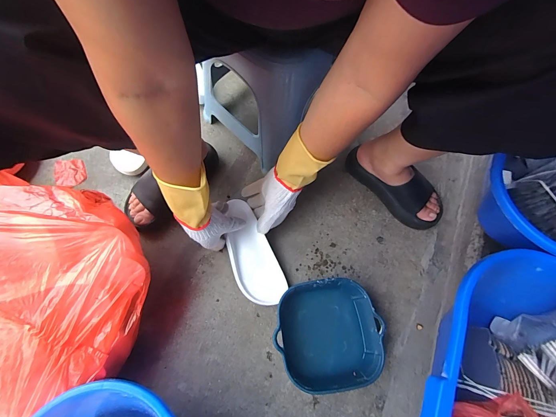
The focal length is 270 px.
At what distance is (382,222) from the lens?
67.6 cm

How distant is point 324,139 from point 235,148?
1.300 feet

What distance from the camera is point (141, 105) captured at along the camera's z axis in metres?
0.266

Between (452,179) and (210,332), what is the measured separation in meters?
0.718

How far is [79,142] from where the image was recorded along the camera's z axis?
1.156 feet

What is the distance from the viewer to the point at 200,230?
0.470 meters

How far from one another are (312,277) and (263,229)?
0.540ft

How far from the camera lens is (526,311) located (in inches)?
18.65

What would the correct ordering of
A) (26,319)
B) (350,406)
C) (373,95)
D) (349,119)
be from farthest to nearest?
1. (350,406)
2. (26,319)
3. (349,119)
4. (373,95)

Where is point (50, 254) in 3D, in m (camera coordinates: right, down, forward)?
(-0.355, 0.072, 0.409)

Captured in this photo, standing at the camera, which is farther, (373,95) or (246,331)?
(246,331)

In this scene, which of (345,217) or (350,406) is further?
(345,217)

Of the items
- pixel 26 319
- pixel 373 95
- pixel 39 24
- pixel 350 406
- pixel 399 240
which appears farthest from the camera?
pixel 399 240

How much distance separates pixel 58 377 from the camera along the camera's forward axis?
395mm

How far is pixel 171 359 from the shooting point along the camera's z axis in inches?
21.10

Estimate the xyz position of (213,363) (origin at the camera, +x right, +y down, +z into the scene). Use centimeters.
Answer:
(-13.0, 31.2, 54.1)

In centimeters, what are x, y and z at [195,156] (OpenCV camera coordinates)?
(-11.0, -7.0, 35.6)

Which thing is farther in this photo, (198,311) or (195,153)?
(198,311)

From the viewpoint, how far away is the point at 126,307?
436 mm

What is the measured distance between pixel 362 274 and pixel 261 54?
1.620ft

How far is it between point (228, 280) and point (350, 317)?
27.0 cm

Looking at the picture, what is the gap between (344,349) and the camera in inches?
21.73

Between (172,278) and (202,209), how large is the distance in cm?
26.5
